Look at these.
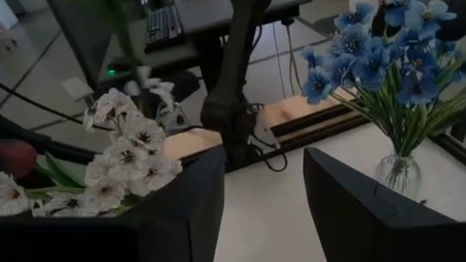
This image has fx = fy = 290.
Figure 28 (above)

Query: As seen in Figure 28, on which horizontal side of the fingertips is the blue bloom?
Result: Right.
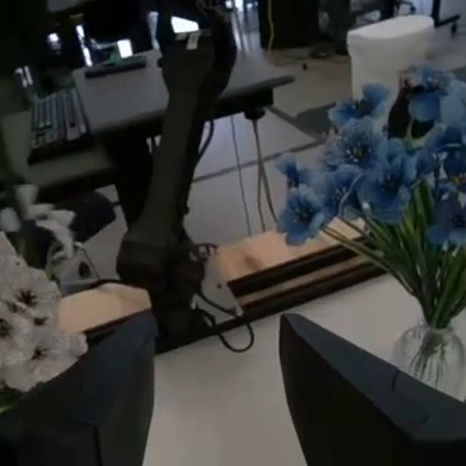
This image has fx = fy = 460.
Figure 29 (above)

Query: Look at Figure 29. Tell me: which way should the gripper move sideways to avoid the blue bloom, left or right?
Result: Left.
